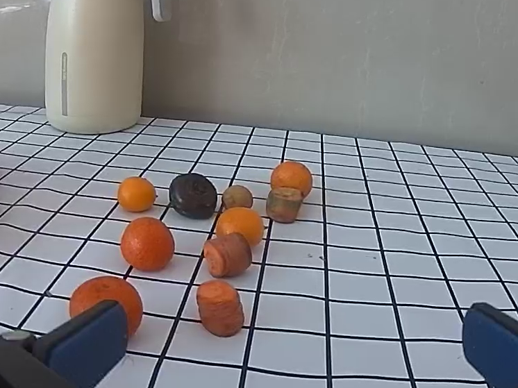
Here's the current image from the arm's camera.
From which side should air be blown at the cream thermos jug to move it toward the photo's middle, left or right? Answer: left
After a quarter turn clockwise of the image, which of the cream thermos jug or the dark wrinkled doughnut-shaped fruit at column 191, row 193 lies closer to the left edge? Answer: the dark wrinkled doughnut-shaped fruit
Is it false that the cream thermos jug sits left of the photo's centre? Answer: no
